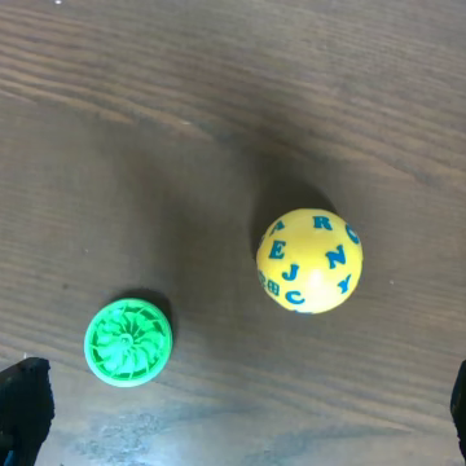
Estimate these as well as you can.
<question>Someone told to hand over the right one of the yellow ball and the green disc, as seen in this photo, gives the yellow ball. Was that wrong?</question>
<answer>no</answer>
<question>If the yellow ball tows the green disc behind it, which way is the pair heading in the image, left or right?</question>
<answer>right</answer>
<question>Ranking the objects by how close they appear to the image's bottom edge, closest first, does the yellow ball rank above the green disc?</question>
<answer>no</answer>
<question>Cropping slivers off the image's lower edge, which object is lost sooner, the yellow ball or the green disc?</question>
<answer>the green disc</answer>
